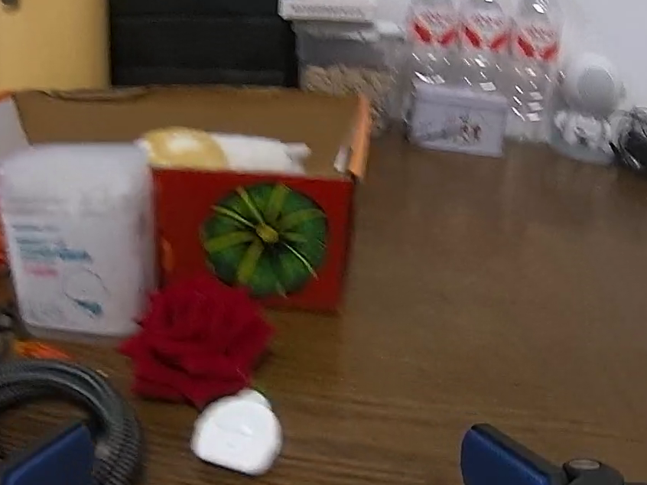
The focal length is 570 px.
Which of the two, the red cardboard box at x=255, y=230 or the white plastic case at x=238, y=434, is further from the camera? red cardboard box
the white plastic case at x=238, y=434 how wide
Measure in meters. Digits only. 0.031
